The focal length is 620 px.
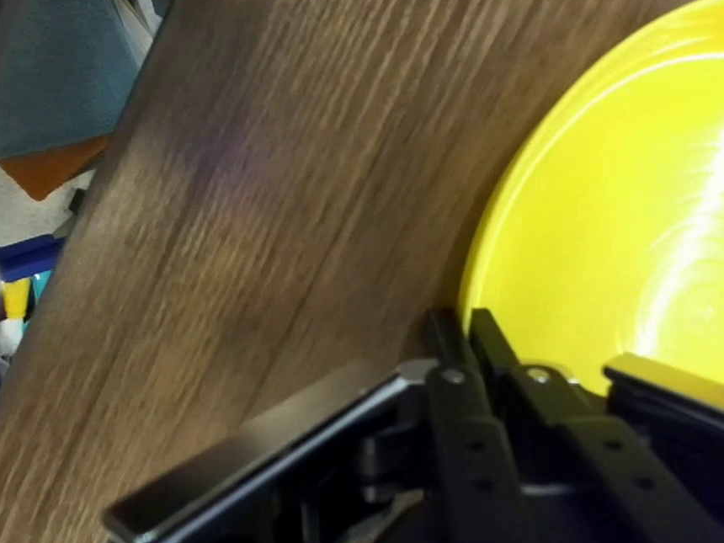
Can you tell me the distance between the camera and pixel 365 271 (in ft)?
0.550

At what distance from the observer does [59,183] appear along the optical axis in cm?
63.9

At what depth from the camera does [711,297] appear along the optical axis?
0.631ft

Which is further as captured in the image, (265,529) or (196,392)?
(196,392)

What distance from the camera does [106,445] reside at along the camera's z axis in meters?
0.160

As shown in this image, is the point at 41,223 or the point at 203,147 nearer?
the point at 203,147

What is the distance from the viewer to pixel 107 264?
14.9 centimetres

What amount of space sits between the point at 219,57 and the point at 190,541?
0.107 metres

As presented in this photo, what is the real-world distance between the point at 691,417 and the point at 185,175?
120 mm

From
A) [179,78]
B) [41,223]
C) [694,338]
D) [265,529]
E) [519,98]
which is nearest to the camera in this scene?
[265,529]

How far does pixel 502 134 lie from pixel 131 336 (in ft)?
0.363

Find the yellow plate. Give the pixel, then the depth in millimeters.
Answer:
[714,210], 186 millimeters

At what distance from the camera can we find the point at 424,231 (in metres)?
0.169

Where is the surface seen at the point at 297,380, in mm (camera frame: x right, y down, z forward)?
(-18, 30, 170)

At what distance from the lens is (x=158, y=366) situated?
0.159 metres

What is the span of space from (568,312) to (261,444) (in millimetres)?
115

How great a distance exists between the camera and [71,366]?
153mm

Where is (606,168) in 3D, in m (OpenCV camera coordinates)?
(0.070, -0.029, 0.176)
